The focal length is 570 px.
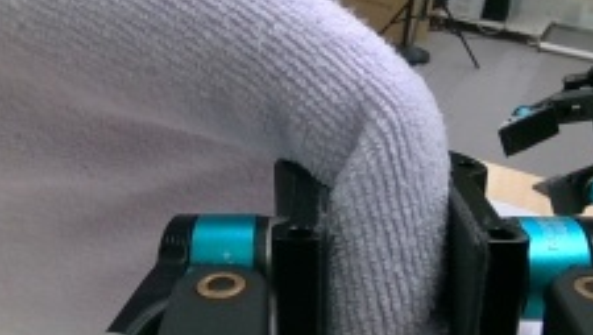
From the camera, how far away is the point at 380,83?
8.6 cm

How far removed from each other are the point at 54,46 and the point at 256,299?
0.05 meters

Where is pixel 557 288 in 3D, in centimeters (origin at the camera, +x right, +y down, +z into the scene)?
(3.2, 1.5, 6.9)

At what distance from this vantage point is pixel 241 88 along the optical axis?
8.6cm

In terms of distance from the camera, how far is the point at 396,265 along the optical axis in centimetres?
8.2

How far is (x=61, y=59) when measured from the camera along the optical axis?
0.09 metres

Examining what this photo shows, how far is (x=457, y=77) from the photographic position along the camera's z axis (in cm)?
259.6

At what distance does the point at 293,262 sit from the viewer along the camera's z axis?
7.7 centimetres

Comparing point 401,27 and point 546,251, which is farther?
point 401,27

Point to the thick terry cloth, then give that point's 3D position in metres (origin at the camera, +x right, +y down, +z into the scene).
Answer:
(88, 91), at (-0.033, -0.012, 0.092)

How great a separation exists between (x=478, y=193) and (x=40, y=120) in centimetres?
7.3

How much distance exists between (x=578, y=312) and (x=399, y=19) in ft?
9.49

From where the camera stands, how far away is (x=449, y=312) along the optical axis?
0.280 feet

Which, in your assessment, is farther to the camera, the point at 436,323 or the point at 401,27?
the point at 401,27

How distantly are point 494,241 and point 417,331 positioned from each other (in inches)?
0.75

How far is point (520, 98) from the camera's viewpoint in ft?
7.95

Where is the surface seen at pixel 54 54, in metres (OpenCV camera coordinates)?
(-0.037, -0.017, 0.089)

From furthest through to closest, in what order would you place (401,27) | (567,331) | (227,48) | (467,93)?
(401,27) > (467,93) > (227,48) > (567,331)
